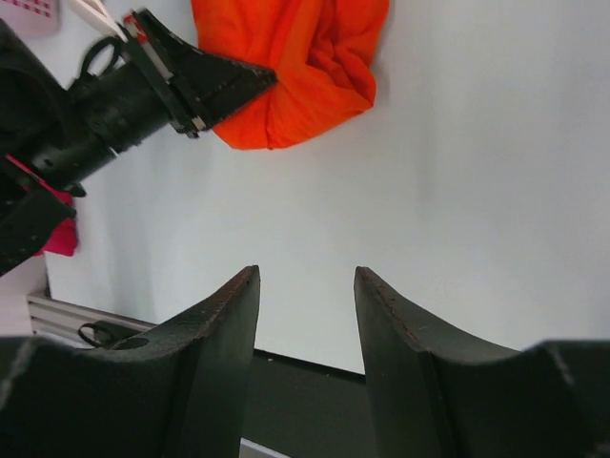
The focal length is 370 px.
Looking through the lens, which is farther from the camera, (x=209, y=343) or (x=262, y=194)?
(x=262, y=194)

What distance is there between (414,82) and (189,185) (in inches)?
10.90

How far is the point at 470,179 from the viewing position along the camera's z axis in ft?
0.974

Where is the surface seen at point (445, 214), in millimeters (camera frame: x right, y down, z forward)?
(114, -15, 311)

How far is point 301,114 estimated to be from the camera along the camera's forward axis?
32.1 cm

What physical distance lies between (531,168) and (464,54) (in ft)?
0.328

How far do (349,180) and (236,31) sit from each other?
16.6cm

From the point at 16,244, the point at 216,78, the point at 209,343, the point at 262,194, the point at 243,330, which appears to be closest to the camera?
the point at 209,343

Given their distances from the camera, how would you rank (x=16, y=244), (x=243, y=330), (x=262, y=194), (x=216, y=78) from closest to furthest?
(x=243, y=330)
(x=16, y=244)
(x=216, y=78)
(x=262, y=194)

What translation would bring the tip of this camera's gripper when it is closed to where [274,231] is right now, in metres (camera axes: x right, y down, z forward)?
(-0.036, -0.017, 0.247)

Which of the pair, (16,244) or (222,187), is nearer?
(16,244)

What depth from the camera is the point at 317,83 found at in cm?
29.7

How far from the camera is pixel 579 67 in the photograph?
0.825ft

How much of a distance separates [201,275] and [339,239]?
19.6 cm

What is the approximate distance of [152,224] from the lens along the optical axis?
0.489 meters

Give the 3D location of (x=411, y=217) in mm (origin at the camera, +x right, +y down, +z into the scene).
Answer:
(89, -13, 325)

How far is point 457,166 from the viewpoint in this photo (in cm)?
29.9

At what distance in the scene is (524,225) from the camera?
0.933 ft

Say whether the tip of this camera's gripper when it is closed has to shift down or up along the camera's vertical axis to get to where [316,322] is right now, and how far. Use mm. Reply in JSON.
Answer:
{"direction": "down", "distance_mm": 79}

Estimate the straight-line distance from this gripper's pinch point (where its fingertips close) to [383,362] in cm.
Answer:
6.2

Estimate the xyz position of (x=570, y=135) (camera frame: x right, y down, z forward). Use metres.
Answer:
(0.185, -0.068, 0.261)

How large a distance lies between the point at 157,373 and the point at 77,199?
608mm

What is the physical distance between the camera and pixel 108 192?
1.710ft

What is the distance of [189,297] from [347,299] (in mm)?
221

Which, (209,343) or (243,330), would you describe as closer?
(209,343)

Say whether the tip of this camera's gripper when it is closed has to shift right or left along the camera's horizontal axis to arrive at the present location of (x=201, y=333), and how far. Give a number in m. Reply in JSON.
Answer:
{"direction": "left", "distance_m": 0.022}

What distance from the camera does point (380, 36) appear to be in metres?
0.309
